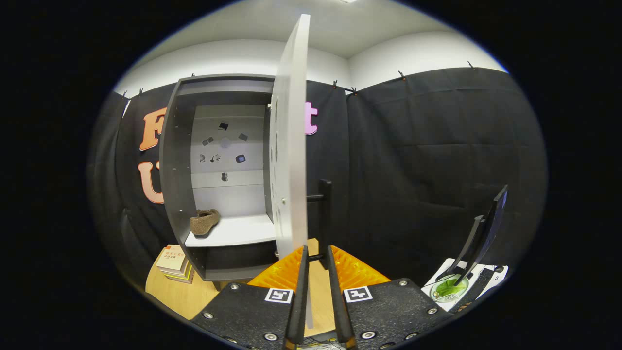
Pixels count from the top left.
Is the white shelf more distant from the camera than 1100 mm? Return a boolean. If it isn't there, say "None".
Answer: False
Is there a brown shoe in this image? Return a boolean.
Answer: True
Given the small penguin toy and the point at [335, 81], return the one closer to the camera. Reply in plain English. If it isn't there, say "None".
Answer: None
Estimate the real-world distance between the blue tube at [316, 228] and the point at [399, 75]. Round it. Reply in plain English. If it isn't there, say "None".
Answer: None
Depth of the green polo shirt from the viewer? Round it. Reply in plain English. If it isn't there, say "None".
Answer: None
